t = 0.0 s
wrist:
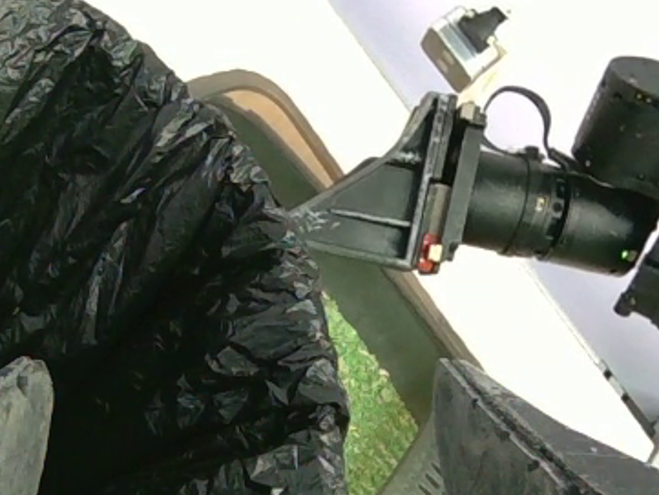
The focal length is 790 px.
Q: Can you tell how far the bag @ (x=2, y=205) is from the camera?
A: Close to 9 inches.
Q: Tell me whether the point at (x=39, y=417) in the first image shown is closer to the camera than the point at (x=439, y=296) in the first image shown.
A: Yes.
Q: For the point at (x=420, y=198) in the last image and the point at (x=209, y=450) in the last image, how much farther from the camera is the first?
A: It's 9 inches farther away.
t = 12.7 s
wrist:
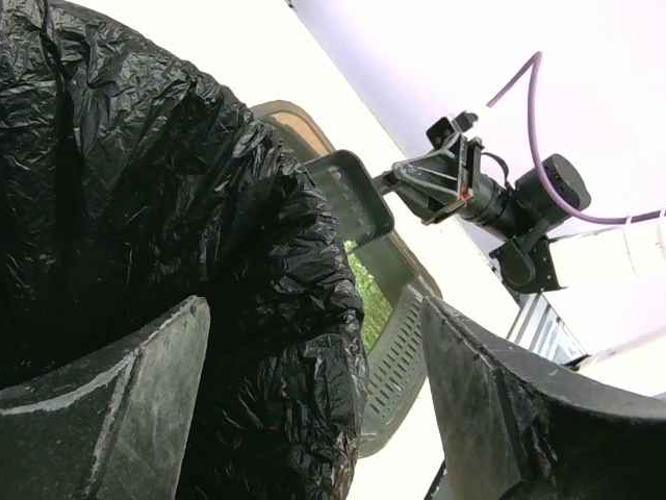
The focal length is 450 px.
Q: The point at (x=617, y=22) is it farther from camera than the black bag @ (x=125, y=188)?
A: Yes.
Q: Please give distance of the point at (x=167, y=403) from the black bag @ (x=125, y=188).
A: Looks like 5 inches.
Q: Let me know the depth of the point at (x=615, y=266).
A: About 19 inches.
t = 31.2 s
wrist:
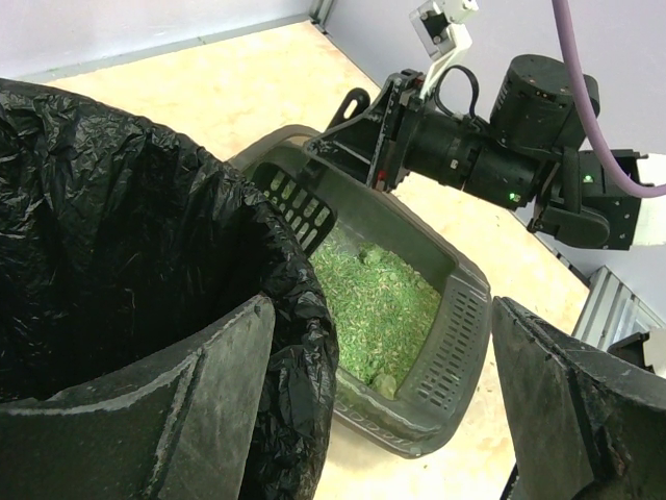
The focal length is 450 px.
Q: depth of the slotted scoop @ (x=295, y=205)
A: I'd estimate 21 inches.
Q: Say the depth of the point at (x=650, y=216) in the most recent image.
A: The camera is 13 inches from the point at (x=650, y=216) in the most recent image.
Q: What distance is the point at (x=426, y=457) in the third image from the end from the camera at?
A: About 20 inches.
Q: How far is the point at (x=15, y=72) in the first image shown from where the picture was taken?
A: Roughly 8 inches.
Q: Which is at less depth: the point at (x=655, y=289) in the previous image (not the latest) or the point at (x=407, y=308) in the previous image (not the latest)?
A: the point at (x=407, y=308) in the previous image (not the latest)
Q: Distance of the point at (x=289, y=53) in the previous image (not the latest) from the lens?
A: Roughly 29 inches.
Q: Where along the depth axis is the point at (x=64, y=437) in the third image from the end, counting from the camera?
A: It's roughly 9 inches from the lens.
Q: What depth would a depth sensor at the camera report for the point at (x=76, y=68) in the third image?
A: About 23 inches from the camera.
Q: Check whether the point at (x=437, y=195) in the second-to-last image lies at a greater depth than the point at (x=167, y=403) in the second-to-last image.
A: Yes.
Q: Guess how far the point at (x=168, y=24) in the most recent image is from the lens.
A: It's about 26 inches away.
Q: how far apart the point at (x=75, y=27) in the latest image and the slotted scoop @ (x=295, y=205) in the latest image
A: Close to 13 inches.
